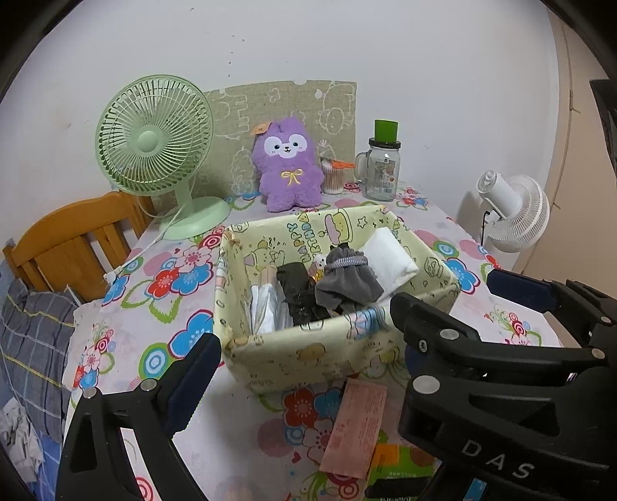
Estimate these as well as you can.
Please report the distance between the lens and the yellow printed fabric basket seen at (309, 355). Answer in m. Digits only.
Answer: 0.154
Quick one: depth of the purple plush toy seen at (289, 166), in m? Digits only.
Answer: 0.449
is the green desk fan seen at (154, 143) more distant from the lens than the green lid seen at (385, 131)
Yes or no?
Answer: No
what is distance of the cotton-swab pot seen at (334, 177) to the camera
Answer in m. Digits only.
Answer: 0.527
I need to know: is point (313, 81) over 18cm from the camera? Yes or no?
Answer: Yes
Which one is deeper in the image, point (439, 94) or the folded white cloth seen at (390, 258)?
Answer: point (439, 94)
